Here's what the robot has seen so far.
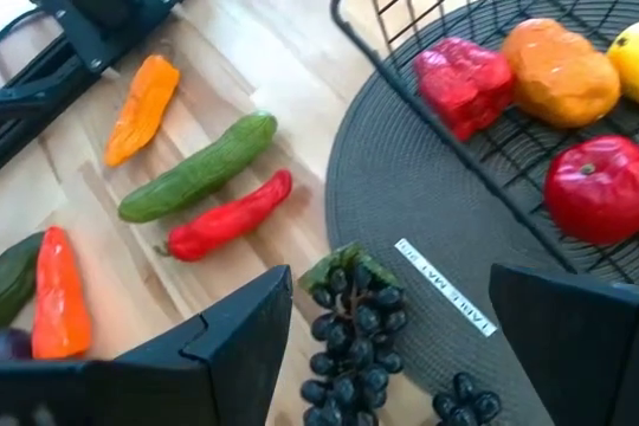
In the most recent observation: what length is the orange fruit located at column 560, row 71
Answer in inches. 3.6 in
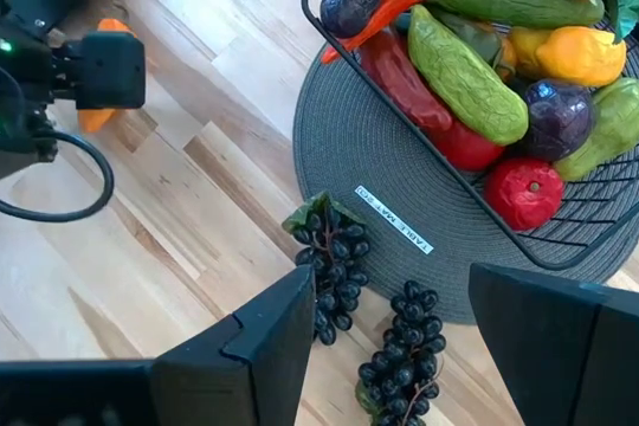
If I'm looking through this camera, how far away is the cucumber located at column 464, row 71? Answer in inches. 11.3 in
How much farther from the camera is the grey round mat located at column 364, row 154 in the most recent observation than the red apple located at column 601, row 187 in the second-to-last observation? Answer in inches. 6.8 in
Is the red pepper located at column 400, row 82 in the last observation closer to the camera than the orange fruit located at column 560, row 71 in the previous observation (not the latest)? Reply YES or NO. NO
